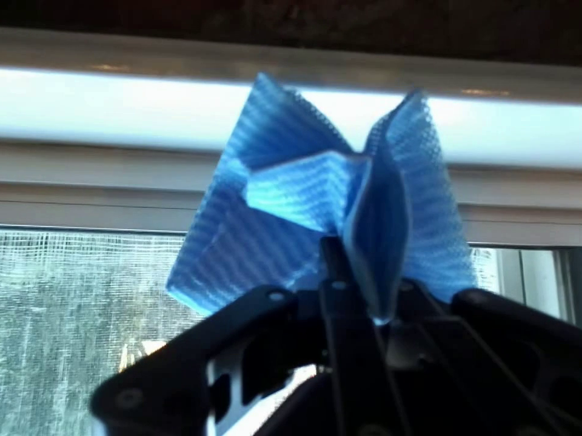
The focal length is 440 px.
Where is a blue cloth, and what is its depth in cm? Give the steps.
Position in the image: (300, 189)
Edges: (206, 192), (454, 203)
Apparent size = sqrt((454 - 206)^2 + (203 - 192)^2) = 248 px
Physical size: about 8.7 cm
Distance from the camera = focal length * physical size / apparent size = 440 * 8.7 / 248 = 15.4 cm
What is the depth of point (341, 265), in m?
0.143
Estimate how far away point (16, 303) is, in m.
0.298
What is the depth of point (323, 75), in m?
0.189
